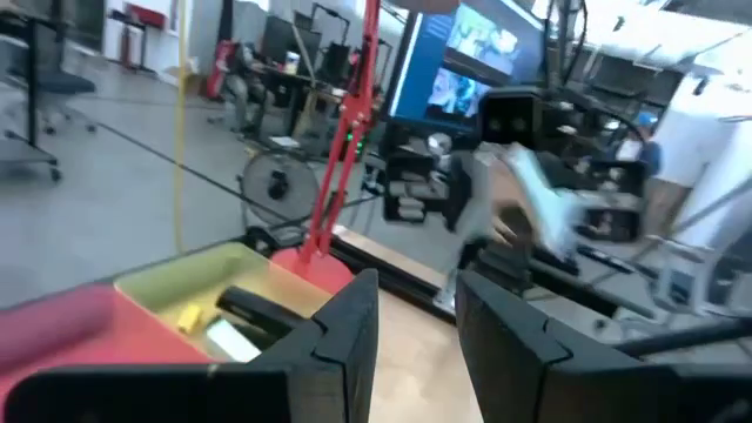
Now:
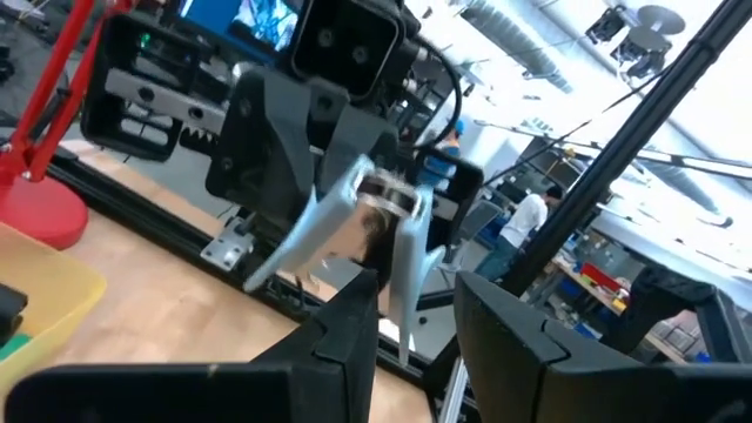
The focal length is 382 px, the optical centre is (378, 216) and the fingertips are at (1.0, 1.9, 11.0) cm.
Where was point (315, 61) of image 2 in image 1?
[494, 137]
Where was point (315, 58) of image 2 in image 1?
[493, 135]
